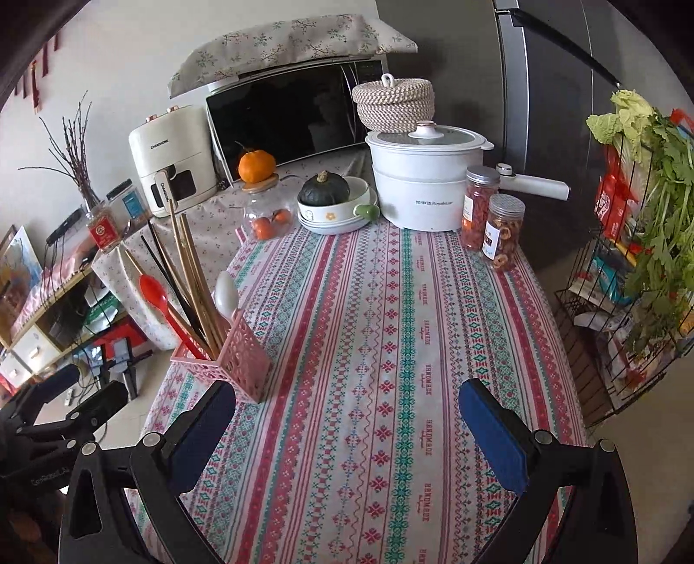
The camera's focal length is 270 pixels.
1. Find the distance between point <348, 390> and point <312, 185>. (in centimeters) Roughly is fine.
39 centimeters
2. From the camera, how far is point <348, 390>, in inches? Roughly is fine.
12 inches
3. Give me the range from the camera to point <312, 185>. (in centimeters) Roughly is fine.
49 centimeters
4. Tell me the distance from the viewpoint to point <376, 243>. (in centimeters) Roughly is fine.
49 centimeters
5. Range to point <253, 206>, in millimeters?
519 millimeters
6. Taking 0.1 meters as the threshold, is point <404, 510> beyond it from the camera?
Yep
